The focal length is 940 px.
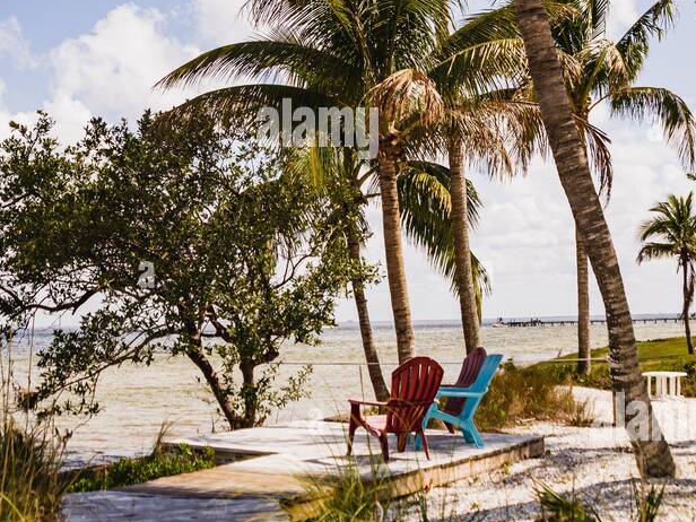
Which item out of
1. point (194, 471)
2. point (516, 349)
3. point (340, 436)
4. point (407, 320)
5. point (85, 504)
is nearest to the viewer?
point (85, 504)

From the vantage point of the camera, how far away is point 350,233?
14.0 metres

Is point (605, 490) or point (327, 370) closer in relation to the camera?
point (605, 490)

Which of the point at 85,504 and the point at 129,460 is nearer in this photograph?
the point at 85,504

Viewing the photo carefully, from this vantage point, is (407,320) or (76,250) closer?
(76,250)

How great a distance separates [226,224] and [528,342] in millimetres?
61164

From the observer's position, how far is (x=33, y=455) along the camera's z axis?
6.47 metres

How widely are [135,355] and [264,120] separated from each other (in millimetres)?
4944

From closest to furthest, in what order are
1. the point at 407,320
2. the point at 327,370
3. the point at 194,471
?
the point at 194,471 → the point at 407,320 → the point at 327,370

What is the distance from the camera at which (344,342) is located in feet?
227

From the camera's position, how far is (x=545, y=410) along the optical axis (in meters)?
14.0

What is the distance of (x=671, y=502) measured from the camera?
767 cm

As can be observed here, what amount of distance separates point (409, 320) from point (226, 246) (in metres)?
4.66

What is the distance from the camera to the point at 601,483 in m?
8.80

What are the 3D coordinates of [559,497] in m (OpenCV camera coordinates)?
(1.24, 1.38, 5.71)

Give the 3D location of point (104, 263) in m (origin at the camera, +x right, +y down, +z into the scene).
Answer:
(-3.13, 0.03, 12.01)

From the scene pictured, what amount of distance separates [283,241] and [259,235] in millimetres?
711

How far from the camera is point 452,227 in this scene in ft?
65.9

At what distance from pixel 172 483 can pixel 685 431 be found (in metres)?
7.83

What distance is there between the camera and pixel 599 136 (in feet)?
67.0

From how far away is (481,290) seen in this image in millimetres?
23279

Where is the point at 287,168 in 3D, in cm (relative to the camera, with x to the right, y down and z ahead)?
(-85, -129, 1304)

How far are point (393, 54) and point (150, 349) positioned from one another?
6.90 m
